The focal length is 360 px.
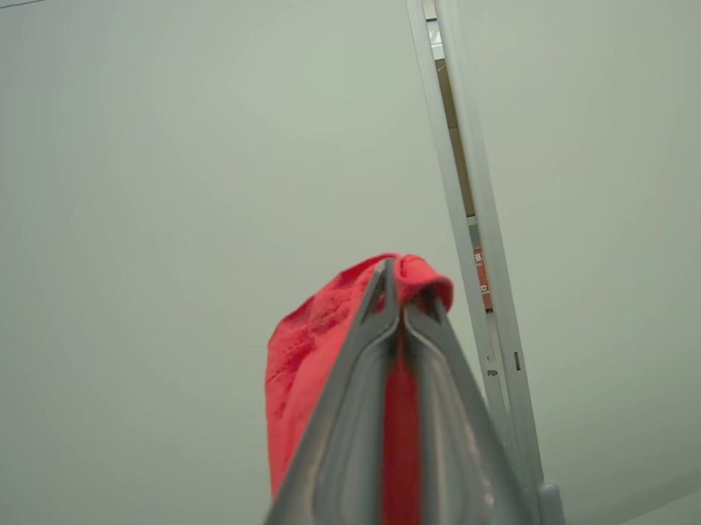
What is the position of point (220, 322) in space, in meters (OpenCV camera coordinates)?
(-0.211, 0.099, 0.612)

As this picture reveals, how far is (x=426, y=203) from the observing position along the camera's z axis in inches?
24.32

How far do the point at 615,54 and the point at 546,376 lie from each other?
2.070 ft

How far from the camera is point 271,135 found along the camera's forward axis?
60.4 centimetres

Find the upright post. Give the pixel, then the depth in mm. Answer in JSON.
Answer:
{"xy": [483, 183], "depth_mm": 617}

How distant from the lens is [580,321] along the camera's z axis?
0.628 meters

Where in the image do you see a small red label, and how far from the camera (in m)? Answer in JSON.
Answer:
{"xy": [482, 278], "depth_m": 0.630}

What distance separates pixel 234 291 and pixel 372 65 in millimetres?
450

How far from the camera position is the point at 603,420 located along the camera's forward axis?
0.636m

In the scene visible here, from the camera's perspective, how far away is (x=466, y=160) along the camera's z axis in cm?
61.8

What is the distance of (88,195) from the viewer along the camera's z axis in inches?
23.52

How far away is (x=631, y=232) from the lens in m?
0.624

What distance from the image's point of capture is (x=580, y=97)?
24.03 inches

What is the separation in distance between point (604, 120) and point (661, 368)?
0.501 m

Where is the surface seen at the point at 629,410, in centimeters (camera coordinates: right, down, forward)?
(54.3, 29.2, 63.6)

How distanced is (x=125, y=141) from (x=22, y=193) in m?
0.180
